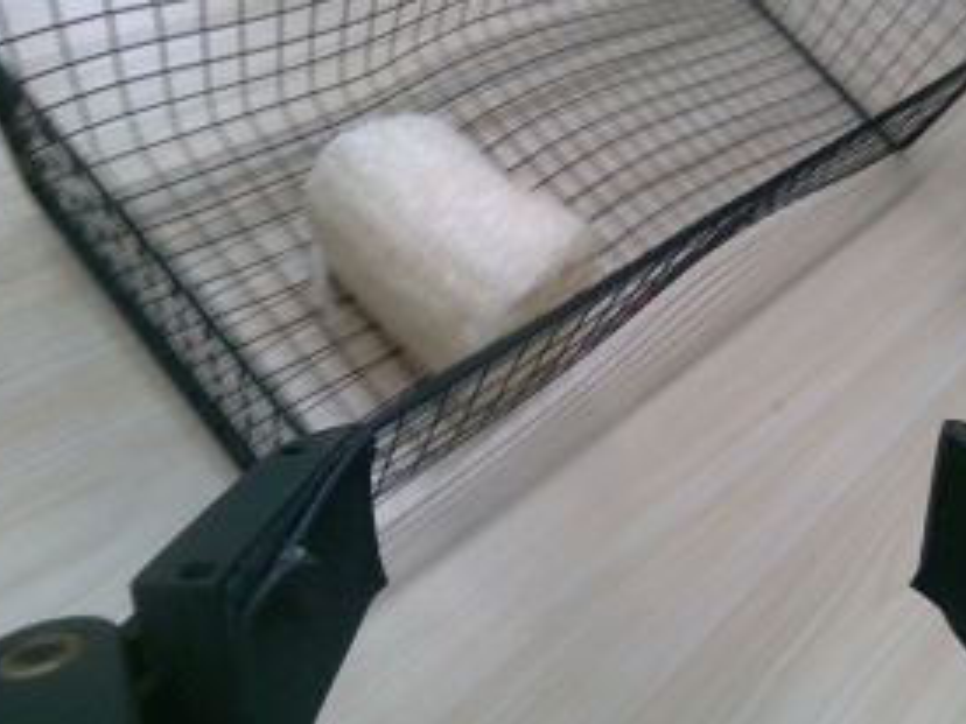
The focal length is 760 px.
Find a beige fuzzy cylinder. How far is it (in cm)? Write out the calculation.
Pixel: (456, 253)
Opposite edges: (363, 306), (499, 170)
Span in pixels = √((499 − 363)² + (306 − 170)²) = 192 px
Actual span ≈ 5.7 cm
Distance = focal length × actual span / span in pixels = 760 × 5.7 / 192 = 22.6 cm
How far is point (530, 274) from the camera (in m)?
0.207
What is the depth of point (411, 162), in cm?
21.9
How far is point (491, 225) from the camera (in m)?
0.212
